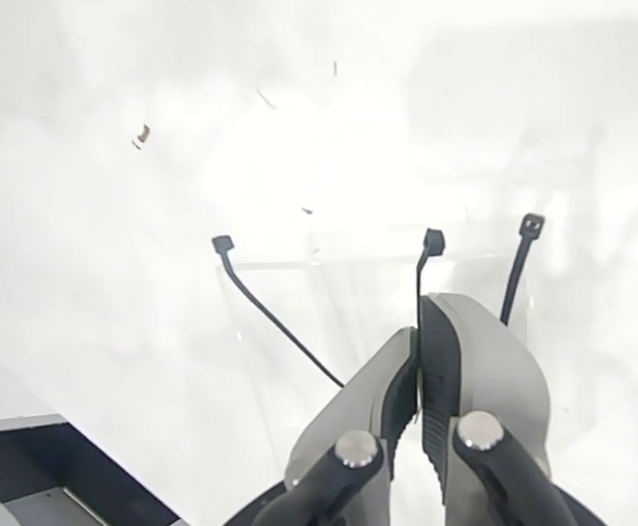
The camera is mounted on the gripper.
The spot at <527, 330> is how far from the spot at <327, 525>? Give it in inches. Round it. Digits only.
4
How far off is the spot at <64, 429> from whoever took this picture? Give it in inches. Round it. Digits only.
23
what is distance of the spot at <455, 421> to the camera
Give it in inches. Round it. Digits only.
3
